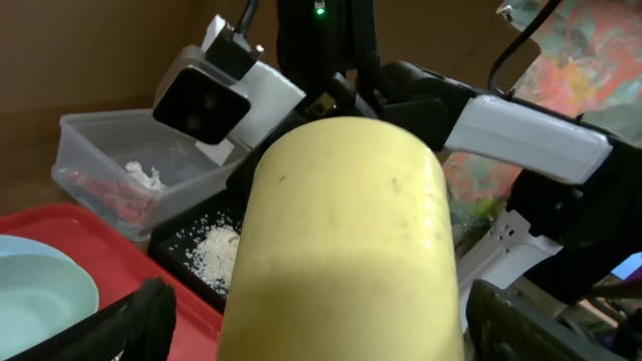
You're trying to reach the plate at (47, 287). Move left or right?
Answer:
Left.
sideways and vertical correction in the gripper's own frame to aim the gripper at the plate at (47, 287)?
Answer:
Left by 302 millimetres, then down by 189 millimetres.
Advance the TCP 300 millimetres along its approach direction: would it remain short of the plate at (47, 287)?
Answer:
No.
